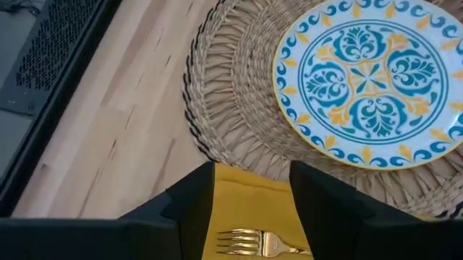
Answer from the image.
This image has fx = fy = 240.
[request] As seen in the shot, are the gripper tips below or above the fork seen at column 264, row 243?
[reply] In the shot, the gripper tips are above the fork seen at column 264, row 243.
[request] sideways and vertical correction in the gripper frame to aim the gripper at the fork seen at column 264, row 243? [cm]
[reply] Move 2.0 cm to the right and 12.8 cm down.
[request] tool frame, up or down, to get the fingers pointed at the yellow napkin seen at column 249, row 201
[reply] It's down in the gripper's frame.
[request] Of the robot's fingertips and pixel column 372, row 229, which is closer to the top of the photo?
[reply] The robot's fingertips are closer to the top edge than pixel column 372, row 229.
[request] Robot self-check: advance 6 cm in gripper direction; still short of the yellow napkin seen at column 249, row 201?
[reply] yep
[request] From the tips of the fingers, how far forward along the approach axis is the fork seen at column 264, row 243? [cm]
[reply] Roughly 8.5 cm ahead of the tips.
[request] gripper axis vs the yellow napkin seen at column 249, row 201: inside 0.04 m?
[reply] nope
